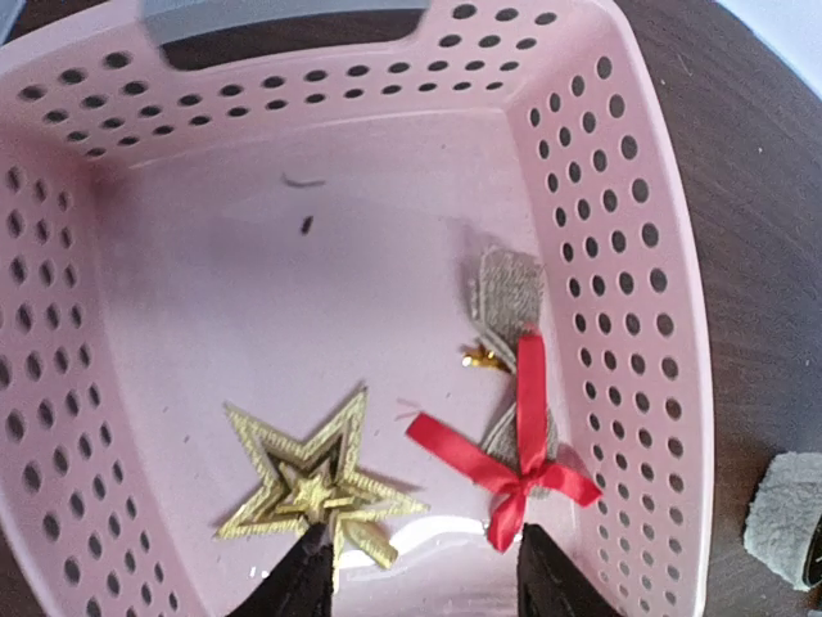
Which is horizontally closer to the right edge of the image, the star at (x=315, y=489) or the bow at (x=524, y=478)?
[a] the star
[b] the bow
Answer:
[b]
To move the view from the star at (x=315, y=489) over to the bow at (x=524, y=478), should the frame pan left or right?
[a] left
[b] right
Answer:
[b]
